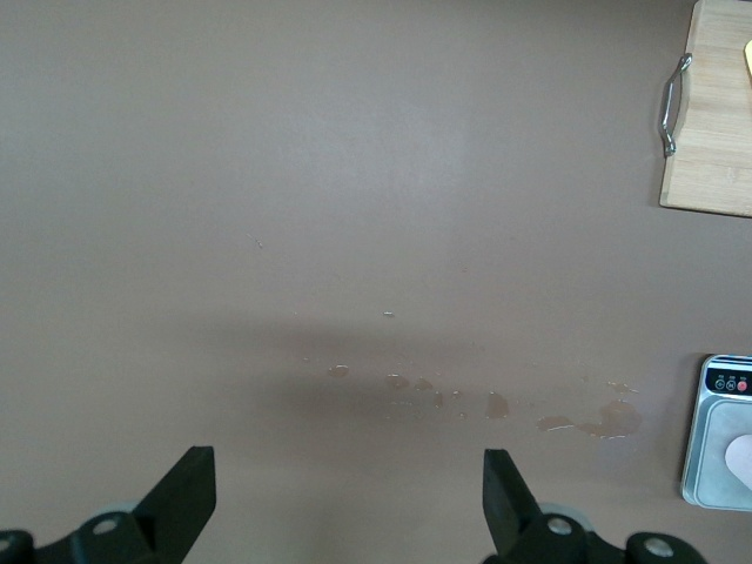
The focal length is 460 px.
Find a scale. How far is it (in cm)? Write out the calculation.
Position in the image: (717, 482)
Edge pixels: (717, 356), (717, 508)
Size in pixels = 508 - 356 = 152 px
Actual size ~ 19.4 cm
Depth = focal length * actual size / size in pixels = 460 * 19.4 / 152 = 58.7 cm
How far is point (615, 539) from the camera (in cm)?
61.7
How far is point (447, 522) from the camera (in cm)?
60.8
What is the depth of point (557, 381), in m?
0.587
